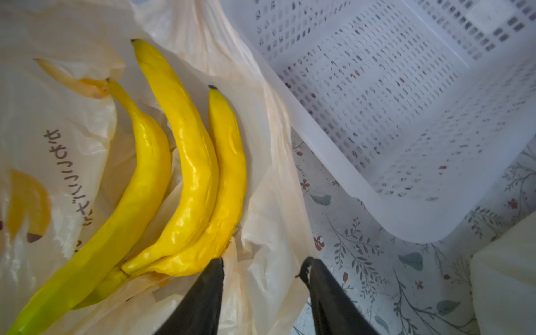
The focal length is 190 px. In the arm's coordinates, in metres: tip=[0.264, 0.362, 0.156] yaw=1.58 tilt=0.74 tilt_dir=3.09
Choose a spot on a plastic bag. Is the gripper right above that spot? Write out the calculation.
Plastic bag: at (203, 37)
Spot straight below the gripper: (260, 241)
Error right in the image ≈ -0.037 m
Error up in the image ≈ 0.116 m
Image right, in the arm's axes = (cos(yaw), sin(yaw)) = (cos(1.58), sin(1.58)) = (-0.009, 1.000)
Image up, in the arm's axes = (-sin(yaw), cos(yaw)) = (-1.000, -0.009)
Move = error right * image right + error up * image up = -0.037 * (-0.009, 1.000) + 0.116 * (-1.000, -0.009) = (-0.116, -0.038) m
Goal = tip + move = (0.264, 0.362) + (-0.116, -0.038) = (0.148, 0.324) m
Distance to move = sqrt((-0.116)^2 + (-0.038)^2) = 0.122 m
Lined up (within 0.02 m)? 0.122 >= 0.02, so no
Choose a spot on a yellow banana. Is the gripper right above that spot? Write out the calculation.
Yellow banana: at (187, 225)
Spot straight below the gripper: (260, 241)
Error right in the image ≈ -0.068 m
Error up in the image ≈ 0.019 m
Image right, in the arm's axes = (cos(yaw), sin(yaw)) = (cos(1.58), sin(1.58)) = (-0.009, 1.000)
Image up, in the arm's axes = (-sin(yaw), cos(yaw)) = (-1.000, -0.009)
Move = error right * image right + error up * image up = -0.068 * (-0.009, 1.000) + 0.019 * (-1.000, -0.009) = (-0.018, -0.068) m
Goal = tip + move = (0.264, 0.362) + (-0.018, -0.068) = (0.246, 0.294) m
Distance to move = sqrt((-0.018)^2 + (-0.068)^2) = 0.070 m
Lined up (within 0.02 m)? 0.070 >= 0.02, so no
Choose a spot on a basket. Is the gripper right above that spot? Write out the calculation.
Basket: at (404, 83)
Spot straight below the gripper: (260, 241)
Error right in the image ≈ 0.215 m
Error up in the image ≈ 0.210 m
Image right, in the arm's axes = (cos(yaw), sin(yaw)) = (cos(1.58), sin(1.58)) = (-0.009, 1.000)
Image up, in the arm's axes = (-sin(yaw), cos(yaw)) = (-1.000, -0.009)
Move = error right * image right + error up * image up = 0.215 * (-0.009, 1.000) + 0.210 * (-1.000, -0.009) = (-0.212, 0.213) m
Goal = tip + move = (0.264, 0.362) + (-0.212, 0.213) = (0.052, 0.575) m
Distance to move = sqrt((-0.212)^2 + 0.213^2) = 0.301 m
Lined up (within 0.02 m)? 0.301 >= 0.02, so no
